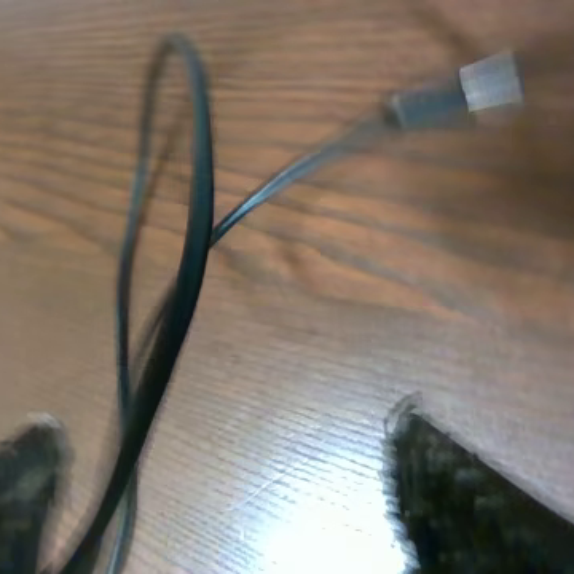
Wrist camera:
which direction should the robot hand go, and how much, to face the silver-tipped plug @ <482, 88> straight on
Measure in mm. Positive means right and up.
(100, 58)
